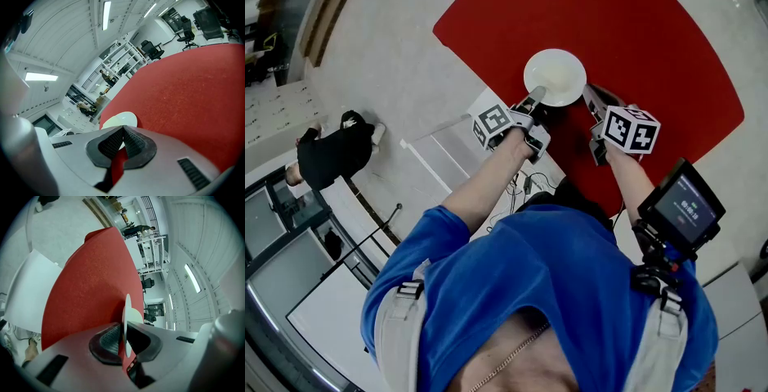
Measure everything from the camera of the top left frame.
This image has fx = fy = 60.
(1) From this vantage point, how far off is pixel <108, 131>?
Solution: About 81 mm.
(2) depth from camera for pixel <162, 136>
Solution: About 61 mm.
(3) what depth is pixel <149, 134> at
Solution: About 71 mm.
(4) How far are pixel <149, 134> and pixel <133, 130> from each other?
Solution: About 25 mm.
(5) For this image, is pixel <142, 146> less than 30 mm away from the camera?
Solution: No.
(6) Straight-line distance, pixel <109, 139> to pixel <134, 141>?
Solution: About 35 mm.
